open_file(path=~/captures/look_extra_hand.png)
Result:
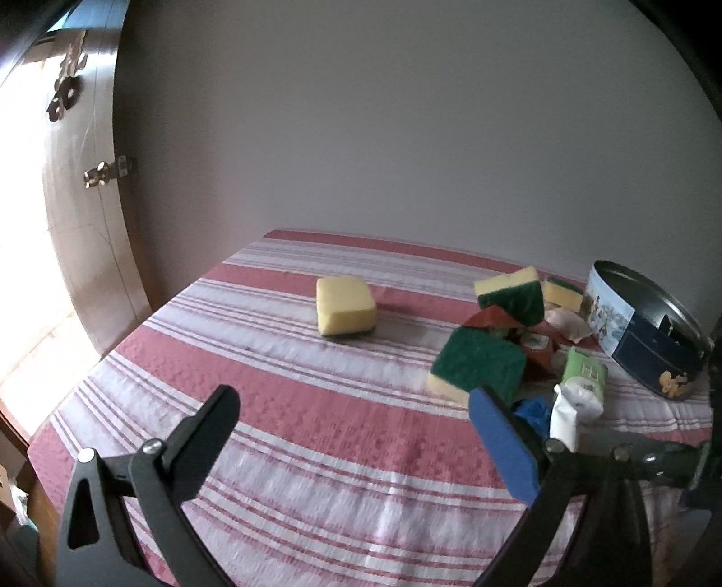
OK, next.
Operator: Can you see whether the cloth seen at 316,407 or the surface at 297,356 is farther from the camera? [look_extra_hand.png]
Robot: surface at 297,356
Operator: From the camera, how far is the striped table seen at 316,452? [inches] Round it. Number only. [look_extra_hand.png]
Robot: 6
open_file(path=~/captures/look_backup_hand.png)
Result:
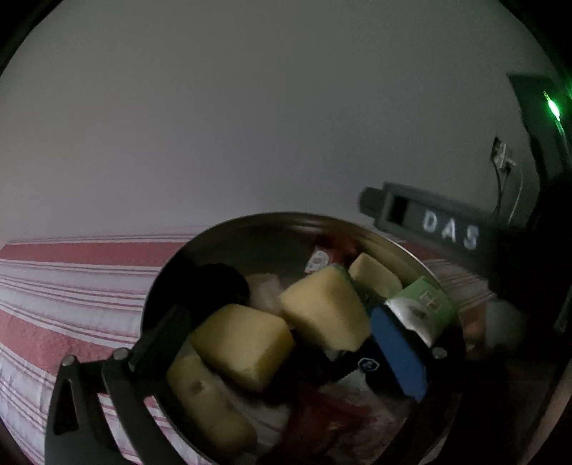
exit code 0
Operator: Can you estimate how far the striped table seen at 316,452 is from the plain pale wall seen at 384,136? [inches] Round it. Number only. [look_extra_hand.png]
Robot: 18
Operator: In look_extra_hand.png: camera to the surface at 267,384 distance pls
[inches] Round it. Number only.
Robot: 8
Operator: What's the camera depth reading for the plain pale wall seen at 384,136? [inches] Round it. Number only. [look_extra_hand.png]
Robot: 16
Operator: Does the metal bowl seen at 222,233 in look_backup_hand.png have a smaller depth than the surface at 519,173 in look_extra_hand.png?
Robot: yes
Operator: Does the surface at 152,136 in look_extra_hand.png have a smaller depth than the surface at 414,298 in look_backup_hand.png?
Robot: no
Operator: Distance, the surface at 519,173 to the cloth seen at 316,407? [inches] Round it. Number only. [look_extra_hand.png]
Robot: 18
